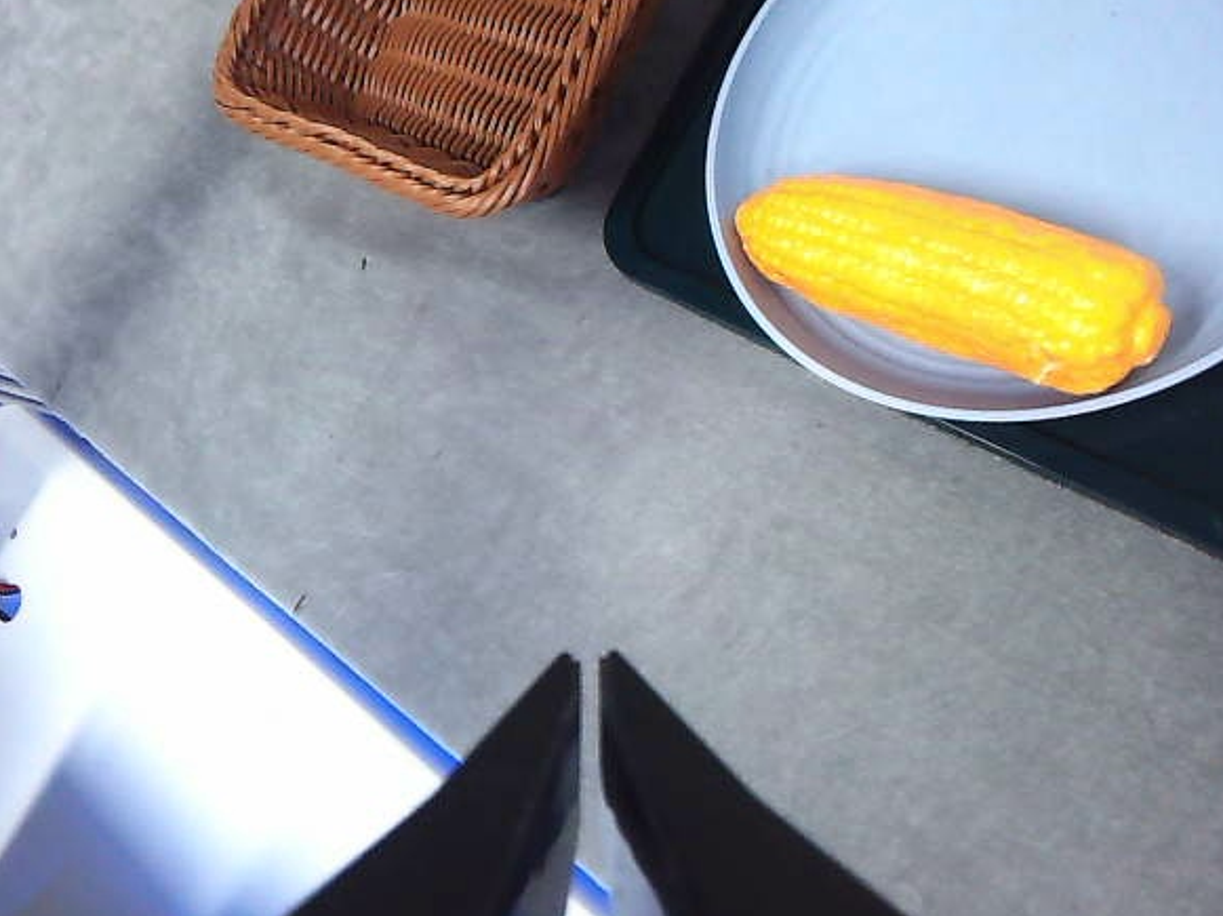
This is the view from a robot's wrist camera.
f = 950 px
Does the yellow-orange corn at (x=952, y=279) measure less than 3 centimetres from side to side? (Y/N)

N.

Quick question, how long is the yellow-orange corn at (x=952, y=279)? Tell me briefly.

Around 13.5 centimetres long.

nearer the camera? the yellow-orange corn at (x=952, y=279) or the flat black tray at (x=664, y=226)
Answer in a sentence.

The yellow-orange corn is closest.

